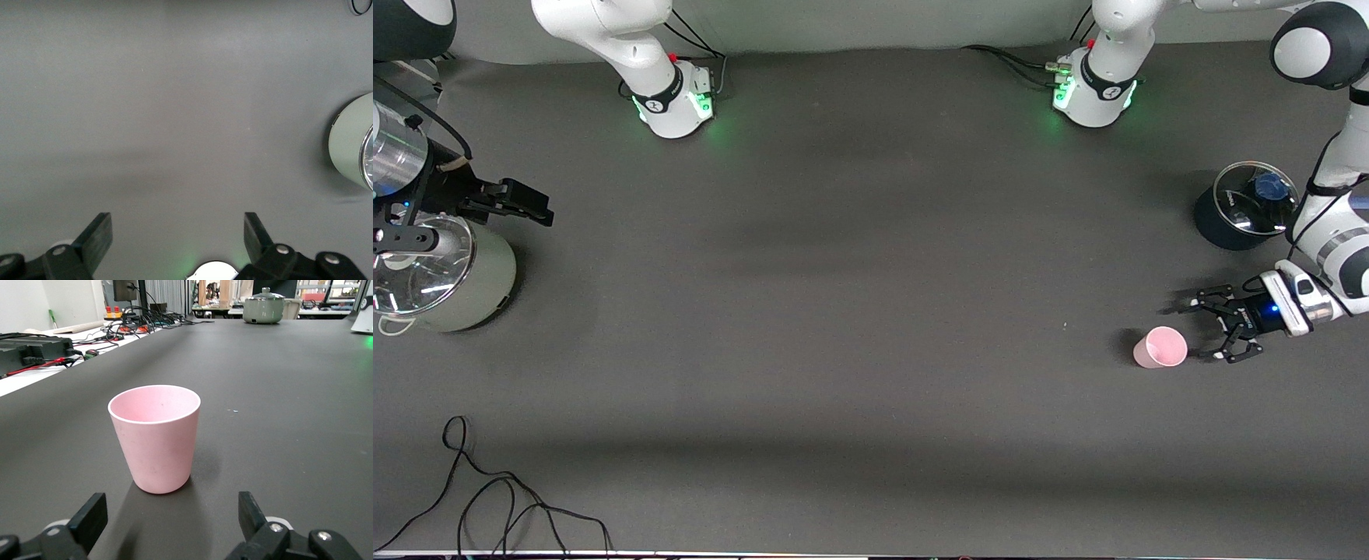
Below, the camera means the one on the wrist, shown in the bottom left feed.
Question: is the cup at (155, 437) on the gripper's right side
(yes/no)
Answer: no

